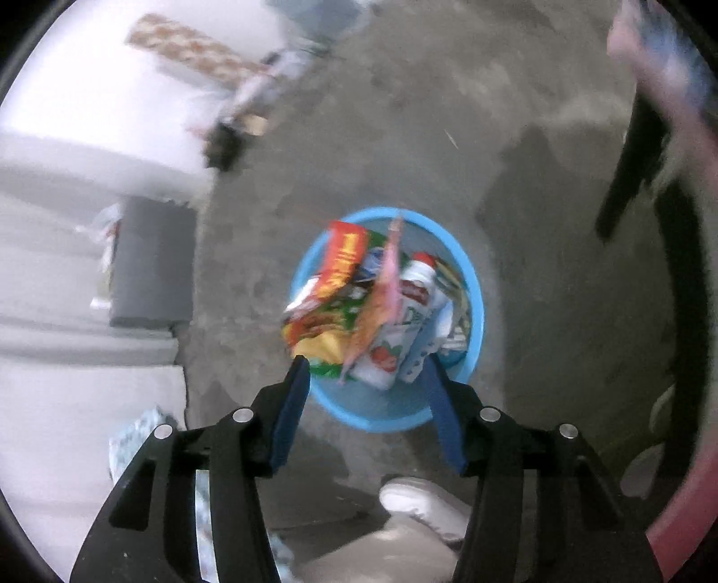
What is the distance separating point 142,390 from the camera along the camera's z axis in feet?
3.191

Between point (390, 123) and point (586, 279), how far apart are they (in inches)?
25.36

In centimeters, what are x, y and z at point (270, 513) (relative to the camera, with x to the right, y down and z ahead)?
(-32.2, 74.6, 70.4)

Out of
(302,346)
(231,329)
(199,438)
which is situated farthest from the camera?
(231,329)

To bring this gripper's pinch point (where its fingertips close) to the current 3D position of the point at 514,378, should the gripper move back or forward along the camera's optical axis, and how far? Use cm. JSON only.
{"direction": "forward", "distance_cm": 32.0}

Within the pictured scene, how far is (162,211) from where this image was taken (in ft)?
3.436

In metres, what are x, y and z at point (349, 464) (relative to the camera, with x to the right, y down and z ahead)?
(-0.036, 0.411, 0.596)

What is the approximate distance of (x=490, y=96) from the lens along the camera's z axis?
529mm

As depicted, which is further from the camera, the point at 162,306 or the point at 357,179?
the point at 162,306

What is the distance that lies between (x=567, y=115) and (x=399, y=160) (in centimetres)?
46.4

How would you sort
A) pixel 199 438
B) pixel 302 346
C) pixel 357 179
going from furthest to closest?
1. pixel 357 179
2. pixel 302 346
3. pixel 199 438

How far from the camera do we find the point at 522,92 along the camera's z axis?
48.2cm

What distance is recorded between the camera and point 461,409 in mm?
89

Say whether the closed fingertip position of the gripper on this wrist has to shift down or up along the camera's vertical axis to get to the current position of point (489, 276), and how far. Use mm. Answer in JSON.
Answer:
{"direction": "up", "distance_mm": 78}

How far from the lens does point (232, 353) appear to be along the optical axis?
0.883 meters

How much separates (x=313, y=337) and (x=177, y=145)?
135.7cm

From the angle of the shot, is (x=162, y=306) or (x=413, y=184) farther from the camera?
(x=162, y=306)

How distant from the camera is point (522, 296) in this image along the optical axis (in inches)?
18.22

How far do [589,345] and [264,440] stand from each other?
1.764 feet

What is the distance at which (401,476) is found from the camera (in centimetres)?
52.6

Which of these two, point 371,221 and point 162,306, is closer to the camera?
point 371,221

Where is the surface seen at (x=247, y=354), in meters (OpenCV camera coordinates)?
(-0.380, 0.184, 0.835)

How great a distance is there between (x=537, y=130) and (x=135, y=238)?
149.6cm

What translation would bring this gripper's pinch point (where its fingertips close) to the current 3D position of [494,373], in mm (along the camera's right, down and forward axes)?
(245, 108, 342)

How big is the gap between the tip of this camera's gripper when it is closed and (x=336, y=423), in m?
0.578

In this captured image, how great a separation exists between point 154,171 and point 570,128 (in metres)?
1.564

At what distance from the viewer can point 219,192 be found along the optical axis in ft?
3.849
